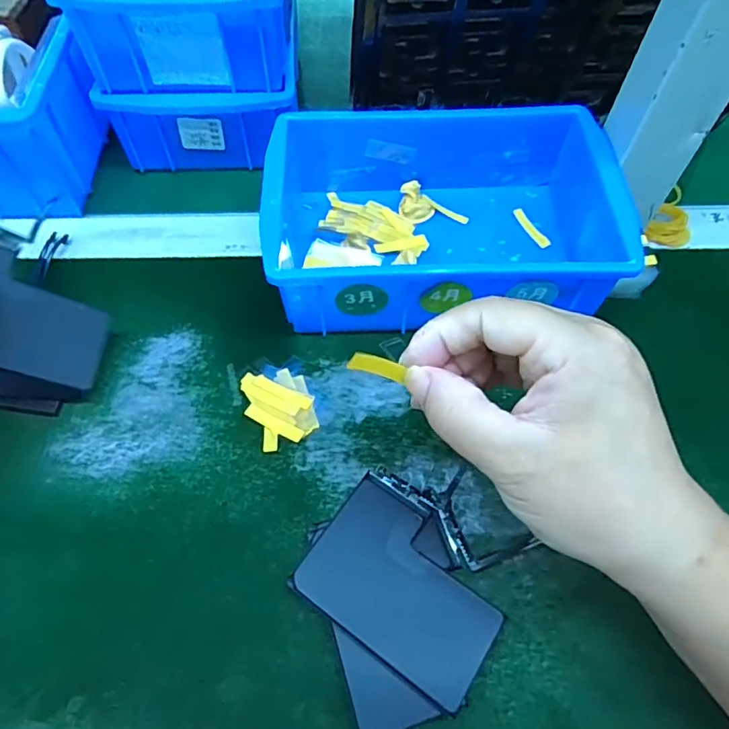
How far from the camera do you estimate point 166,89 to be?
13.88 inches

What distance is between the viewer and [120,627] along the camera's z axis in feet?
0.793

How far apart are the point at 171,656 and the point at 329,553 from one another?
81 mm

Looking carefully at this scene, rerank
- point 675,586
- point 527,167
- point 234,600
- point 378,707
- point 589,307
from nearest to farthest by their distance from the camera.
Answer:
point 675,586
point 378,707
point 234,600
point 589,307
point 527,167

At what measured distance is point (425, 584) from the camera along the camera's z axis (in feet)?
0.788

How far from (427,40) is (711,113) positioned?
0.164m

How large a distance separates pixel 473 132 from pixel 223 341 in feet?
0.691

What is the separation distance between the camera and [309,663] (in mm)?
235

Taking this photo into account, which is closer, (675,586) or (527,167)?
(675,586)

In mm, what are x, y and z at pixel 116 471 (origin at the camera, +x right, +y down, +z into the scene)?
(-129, 55, 279)

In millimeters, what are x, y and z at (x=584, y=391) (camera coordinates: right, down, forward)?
(68, 8, 165)

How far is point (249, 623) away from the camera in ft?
0.792

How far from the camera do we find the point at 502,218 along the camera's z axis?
0.368m

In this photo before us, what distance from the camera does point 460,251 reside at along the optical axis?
35.4 centimetres

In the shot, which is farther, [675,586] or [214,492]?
[214,492]

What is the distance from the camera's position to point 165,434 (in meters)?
0.291

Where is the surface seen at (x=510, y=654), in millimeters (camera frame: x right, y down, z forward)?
(65, 129, 238)

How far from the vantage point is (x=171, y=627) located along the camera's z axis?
242mm

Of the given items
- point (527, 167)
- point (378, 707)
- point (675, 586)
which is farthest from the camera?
point (527, 167)

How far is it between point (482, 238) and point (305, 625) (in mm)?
258

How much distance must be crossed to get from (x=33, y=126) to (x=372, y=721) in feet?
1.177

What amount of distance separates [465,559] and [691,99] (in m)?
0.258

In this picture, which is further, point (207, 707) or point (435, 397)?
point (207, 707)
